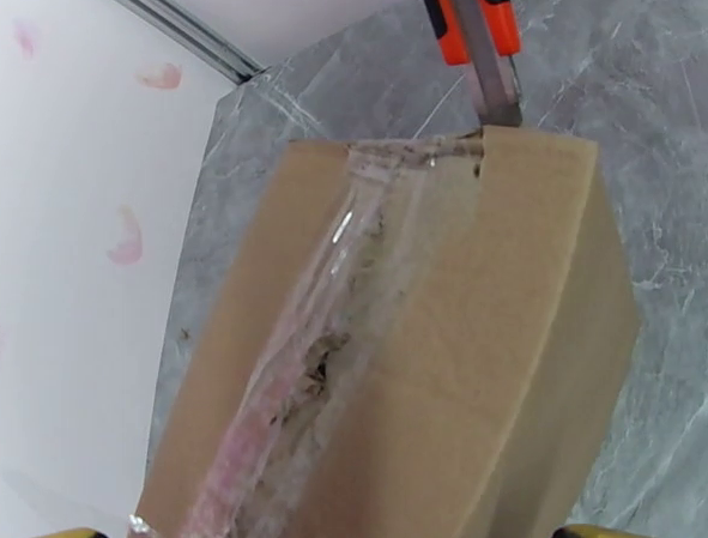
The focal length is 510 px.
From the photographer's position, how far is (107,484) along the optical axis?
0.422 metres

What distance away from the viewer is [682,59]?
0.904 ft

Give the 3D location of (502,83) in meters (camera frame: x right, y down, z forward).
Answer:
(0.054, -0.068, 0.168)

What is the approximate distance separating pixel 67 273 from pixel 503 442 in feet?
1.522

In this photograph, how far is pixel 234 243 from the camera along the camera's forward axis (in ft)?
1.649

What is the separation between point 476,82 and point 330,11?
0.506 meters

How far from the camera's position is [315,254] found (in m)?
0.176

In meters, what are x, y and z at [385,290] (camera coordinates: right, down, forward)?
(0.009, 0.006, 0.151)

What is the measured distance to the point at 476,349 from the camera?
128mm

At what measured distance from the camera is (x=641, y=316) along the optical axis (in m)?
0.246

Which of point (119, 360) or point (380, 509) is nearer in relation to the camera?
point (380, 509)

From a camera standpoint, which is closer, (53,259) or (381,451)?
(381,451)

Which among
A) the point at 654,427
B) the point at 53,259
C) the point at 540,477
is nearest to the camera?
the point at 540,477

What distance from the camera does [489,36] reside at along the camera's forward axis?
0.162m

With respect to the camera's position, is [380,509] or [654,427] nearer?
[380,509]

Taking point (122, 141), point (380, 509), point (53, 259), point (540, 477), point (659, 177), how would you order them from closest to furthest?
point (380, 509) < point (540, 477) < point (659, 177) < point (53, 259) < point (122, 141)

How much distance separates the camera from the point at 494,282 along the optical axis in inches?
5.18

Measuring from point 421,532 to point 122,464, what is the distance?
0.432 meters

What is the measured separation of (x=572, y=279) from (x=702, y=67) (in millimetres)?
278

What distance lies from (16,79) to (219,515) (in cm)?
50.9

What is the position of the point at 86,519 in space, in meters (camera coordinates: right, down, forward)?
(-0.261, 0.239, 0.393)

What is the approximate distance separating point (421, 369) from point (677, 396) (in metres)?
0.178

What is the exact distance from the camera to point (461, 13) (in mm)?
163
